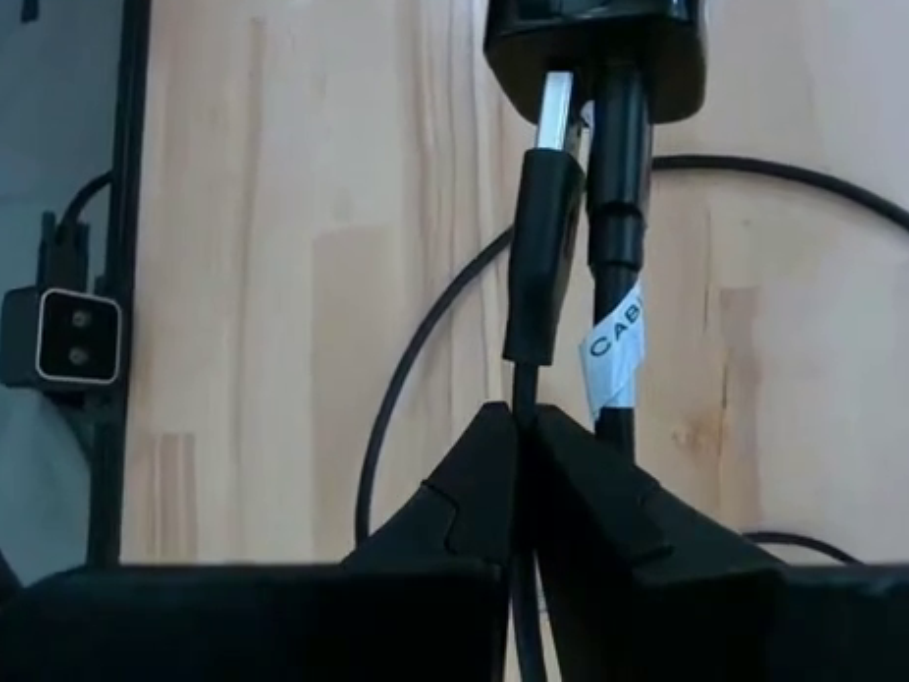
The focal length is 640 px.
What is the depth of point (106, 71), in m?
1.521
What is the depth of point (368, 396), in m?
0.295
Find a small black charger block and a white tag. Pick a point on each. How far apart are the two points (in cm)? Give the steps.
Small black charger block: at (57, 356), depth ≈ 29.6 cm
White tag: at (613, 348), depth ≈ 9.3 cm
Difference across the image ≈ 21.4 cm
Depth difference = 29.6 - 9.3 = 20.3 cm
Straight-line distance = sqrt(difference across the image^2 + depth difference^2) = sqrt(21.4^2 + 20.3^2) = 29.5 cm
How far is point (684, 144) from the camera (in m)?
0.273
